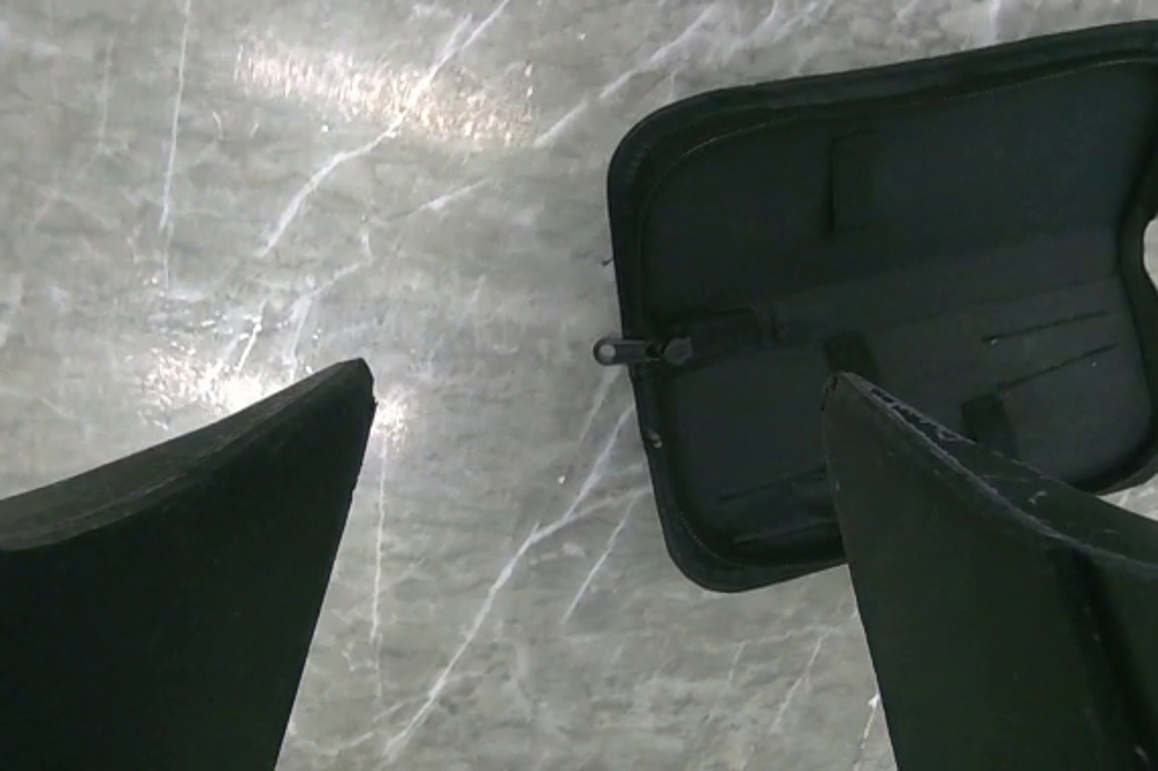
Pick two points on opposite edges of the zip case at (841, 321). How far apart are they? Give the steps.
True size ~ 22.5 cm
Opposite edges: (602, 362), (1145, 271)
Size in pixels = sqrt((1145 - 602)**2 + (362 - 271)**2) = 551 px
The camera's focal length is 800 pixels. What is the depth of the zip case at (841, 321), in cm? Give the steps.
Depth = focal length * true size / size in pixels = 800 * 22.5 / 551 = 32.7 cm
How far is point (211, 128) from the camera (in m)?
0.27
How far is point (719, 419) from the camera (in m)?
0.30
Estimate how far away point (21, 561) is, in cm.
6.4
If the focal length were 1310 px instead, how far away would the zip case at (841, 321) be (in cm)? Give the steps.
Depth = focal length * true size / size in pixels = 1310 * 22.5 / 551 = 53.5 cm
